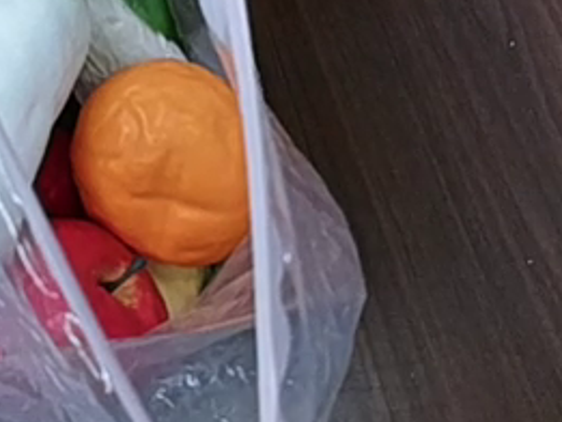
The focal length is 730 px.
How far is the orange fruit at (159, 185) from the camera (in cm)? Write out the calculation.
Real size ≈ 7.3 cm
Opposite edges: (150, 63), (166, 261)
Apparent size = √((166 - 150)² + (261 - 63)²) = 199 px
Distance = focal length × real size / apparent size = 730 × 7.3 / 199 = 26.8 cm
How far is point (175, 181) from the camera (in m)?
0.259
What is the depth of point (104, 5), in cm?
27.2
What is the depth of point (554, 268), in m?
0.409
